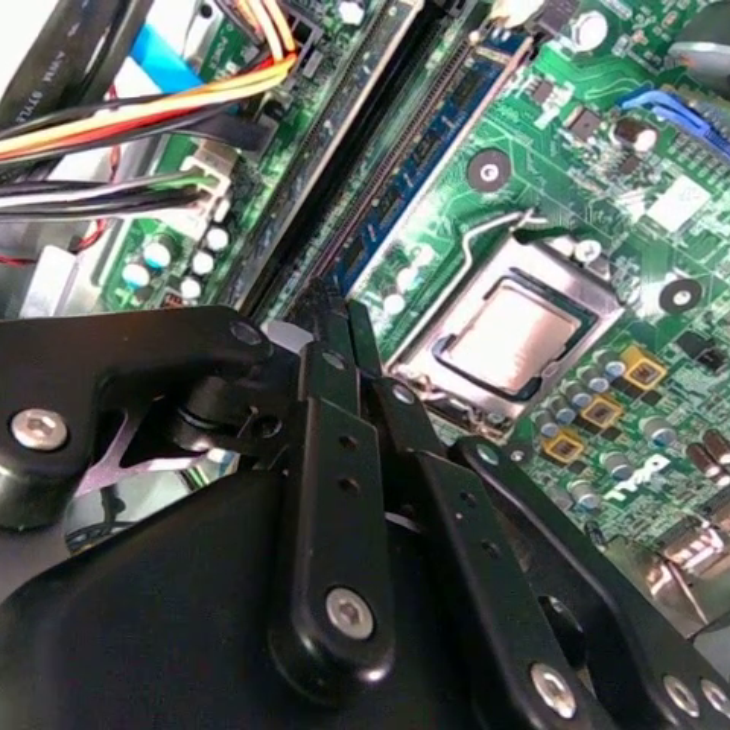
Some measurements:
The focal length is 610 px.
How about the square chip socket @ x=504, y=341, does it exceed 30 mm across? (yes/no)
yes
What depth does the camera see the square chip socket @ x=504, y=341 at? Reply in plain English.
It's 187 mm away.
